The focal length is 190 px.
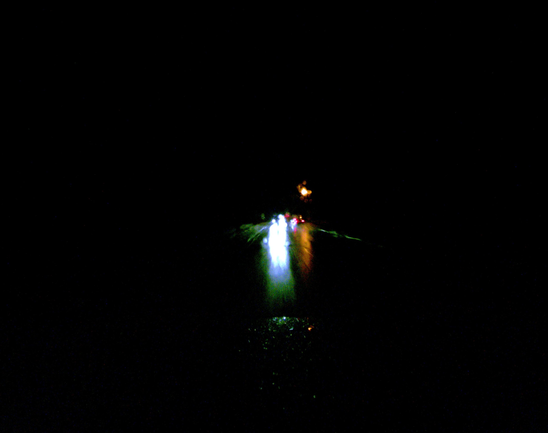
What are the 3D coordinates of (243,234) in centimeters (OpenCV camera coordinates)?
(-295, 143, 1778)

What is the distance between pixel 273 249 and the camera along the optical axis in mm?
10187

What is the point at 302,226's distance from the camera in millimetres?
24980

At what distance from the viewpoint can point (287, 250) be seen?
933cm

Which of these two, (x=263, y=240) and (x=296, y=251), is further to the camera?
(x=263, y=240)

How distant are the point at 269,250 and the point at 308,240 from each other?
13.3 feet

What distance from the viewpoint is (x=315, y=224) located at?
2875 cm

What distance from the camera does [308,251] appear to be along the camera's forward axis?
922 cm

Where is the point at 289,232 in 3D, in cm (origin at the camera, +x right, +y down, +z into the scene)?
(150, 139, 1944)

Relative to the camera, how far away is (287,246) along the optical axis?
11.0 metres

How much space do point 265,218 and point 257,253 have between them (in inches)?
1796

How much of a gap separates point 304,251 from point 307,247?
1.07 m

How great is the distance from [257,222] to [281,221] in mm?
5125

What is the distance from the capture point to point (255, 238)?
14969 millimetres

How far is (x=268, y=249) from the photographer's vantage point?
10075mm

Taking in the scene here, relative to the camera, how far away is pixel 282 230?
22.5 meters

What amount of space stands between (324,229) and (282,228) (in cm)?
776

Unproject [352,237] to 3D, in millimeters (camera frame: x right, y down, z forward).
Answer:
(5100, 1257, 12612)

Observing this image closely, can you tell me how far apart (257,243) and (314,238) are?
4350mm
